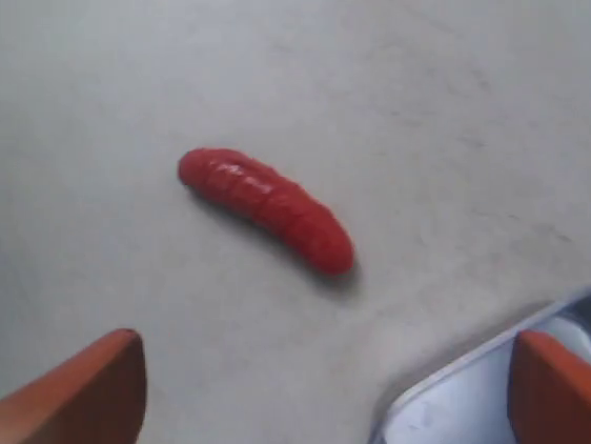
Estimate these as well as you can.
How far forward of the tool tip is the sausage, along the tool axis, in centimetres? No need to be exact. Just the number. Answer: 12
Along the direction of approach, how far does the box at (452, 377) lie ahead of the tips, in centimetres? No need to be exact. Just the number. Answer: 11
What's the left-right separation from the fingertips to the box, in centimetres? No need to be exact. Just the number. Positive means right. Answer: +6
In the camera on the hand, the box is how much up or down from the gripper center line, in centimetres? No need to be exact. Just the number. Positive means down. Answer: +9
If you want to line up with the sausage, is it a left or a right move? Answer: left
